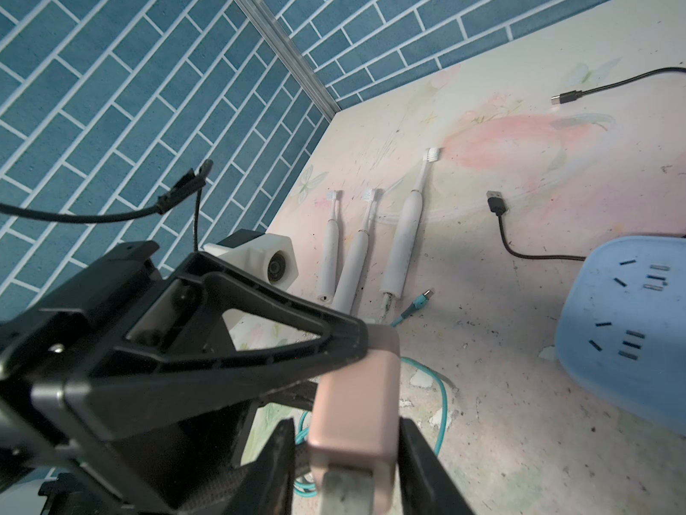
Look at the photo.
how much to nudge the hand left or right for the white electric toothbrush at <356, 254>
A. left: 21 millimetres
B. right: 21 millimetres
B
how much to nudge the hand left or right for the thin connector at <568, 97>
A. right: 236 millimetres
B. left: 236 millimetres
A
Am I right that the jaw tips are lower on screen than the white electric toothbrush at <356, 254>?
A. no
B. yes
B
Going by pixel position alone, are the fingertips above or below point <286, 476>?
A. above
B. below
A
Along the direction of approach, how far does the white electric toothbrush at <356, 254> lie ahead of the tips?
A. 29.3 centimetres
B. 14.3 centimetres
A
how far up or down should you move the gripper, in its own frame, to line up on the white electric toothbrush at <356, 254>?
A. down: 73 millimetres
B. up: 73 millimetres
A
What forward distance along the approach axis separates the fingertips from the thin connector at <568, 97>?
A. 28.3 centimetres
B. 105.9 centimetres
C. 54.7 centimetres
A
